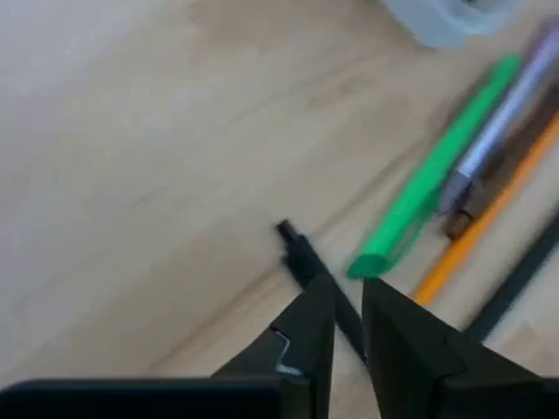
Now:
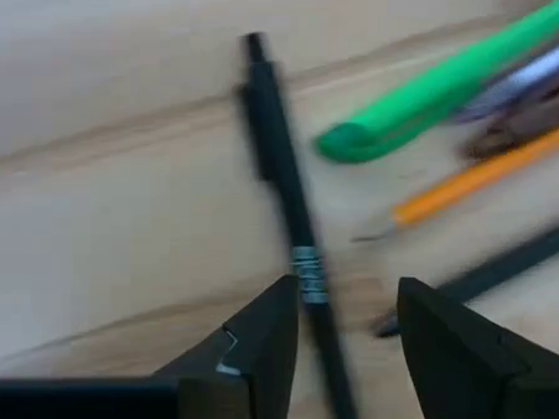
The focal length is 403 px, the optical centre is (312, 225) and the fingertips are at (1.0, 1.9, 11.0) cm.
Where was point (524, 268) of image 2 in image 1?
[509, 302]
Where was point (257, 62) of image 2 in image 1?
[289, 242]
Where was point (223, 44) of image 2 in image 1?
[263, 233]
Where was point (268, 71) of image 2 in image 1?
[302, 242]
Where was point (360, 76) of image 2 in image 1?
[358, 213]
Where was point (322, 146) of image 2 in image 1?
[352, 272]
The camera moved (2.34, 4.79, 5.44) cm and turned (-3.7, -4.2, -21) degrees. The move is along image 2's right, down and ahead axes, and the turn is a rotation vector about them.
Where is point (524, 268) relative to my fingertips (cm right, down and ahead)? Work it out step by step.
Same point in image 1: (509, 302)
Lens distortion: small
With the camera's turn undone = (509, 302) rotated by (3.7, 4.2, 21) degrees = (505, 350)
Parallax in y = 350 - 268 = 82 px
Pixels from centre = 350 - 225 = 125 px
Depth = (focal length * move down - pixels from centre * move ahead) / parallax = (403 * 4.79 - 125 * 5.44) / 82 = (1930.37 - 680) / 82 = 1250.37 / 82 = 15.2 cm
Right of the camera = (x - centre x) * depth / focal length = (524 - 312) * 15.2 / 403 = 8.0 cm
Down from the camera = (y - centre y) * depth / focal length = (268 - 225) * 15.2 / 403 = 1.6 cm
Offset = (right, down, depth) - fingertips = (8.0, 1.6, 15.2) - (1.0, 1.9, 11.0) = (7.0, -0.3, 4.2) cm
Would the fingertips close on that exact spot? no
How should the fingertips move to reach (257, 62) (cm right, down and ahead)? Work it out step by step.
Same point in image 1: (289, 242)
Lens distortion: small
With the camera's turn undone = (289, 242) rotated by (3.7, 4.2, 21) degrees = (318, 213)
Parallax in y = 213 - 62 = 151 px
Pixels from centre = 213 - 225 = -12 px
Depth = (focal length * move down - pixels from centre * move ahead) / parallax = (403 * 4.79 - (-12) * 5.44) / 151 = (1930.37 - (-65.28)) / 151 = 1995.65 / 151 = 13.2 cm
Right of the camera = (x - centre x) * depth / focal length = (257 - 312) * 13.2 / 403 = -1.8 cm
Down from the camera = (y - centre y) * depth / focal length = (62 - 225) * 13.2 / 403 = -5.3 cm
Offset = (right, down, depth) - fingertips = (-1.8, -5.3, 13.2) - (1.0, 1.9, 11.0) = (-2.8, -7.2, 2.2) cm
Would the fingertips close on that exact spot? no
